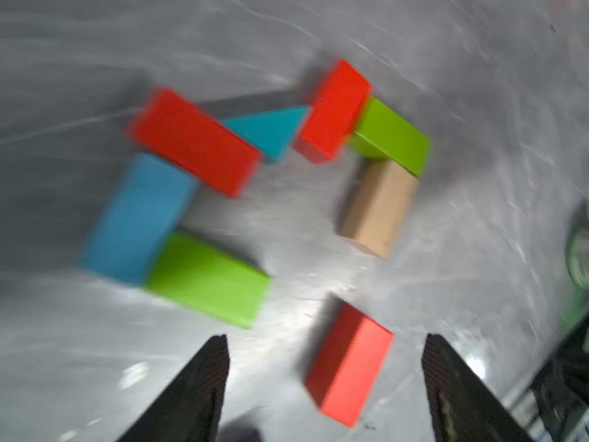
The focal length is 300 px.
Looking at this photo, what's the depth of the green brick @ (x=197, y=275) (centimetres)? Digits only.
15.8
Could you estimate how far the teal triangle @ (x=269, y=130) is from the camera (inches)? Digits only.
7.0
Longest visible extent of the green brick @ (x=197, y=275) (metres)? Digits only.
0.057
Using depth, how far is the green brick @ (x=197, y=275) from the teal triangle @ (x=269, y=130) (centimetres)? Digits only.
8.3
